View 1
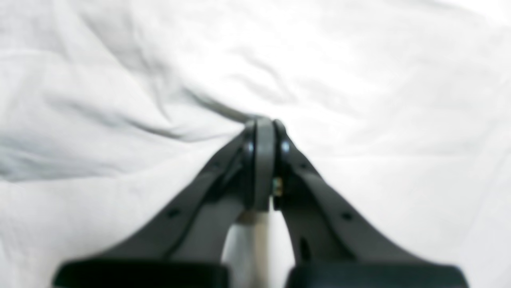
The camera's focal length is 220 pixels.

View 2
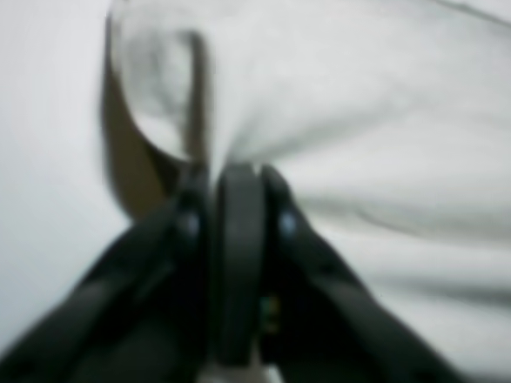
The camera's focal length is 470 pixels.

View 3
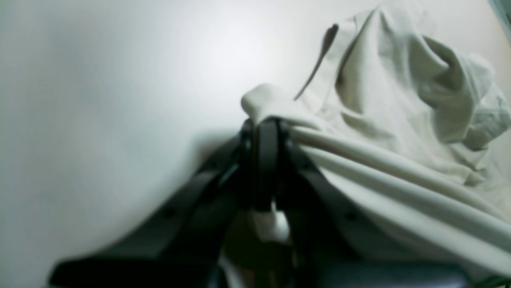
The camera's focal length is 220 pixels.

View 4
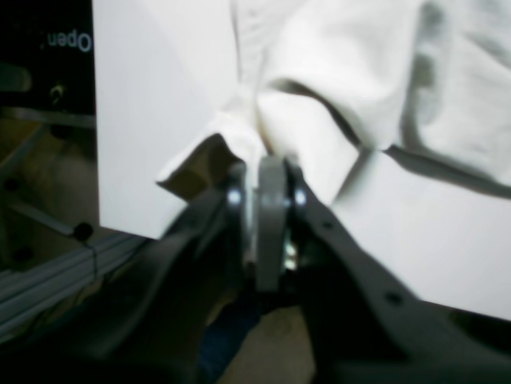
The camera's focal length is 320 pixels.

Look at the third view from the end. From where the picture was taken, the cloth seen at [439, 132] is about 16.9 cm away.
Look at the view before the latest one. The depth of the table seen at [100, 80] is 12.6 cm.
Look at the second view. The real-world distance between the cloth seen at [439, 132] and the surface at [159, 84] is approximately 9.6 cm.
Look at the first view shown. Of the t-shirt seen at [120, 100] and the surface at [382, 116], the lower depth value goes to the t-shirt seen at [120, 100].
